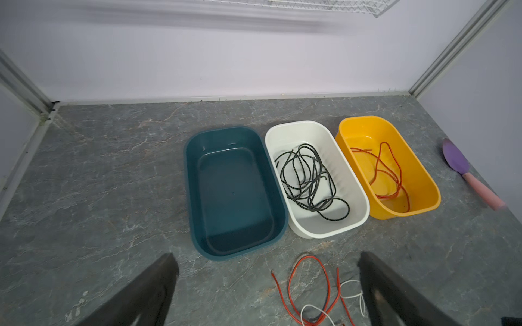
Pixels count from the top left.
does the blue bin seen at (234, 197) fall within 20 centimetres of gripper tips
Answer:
No
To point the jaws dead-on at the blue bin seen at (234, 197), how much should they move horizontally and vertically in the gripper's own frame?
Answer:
Left 5.9 centimetres, down 15.3 centimetres
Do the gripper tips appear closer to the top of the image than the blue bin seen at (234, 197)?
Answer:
No
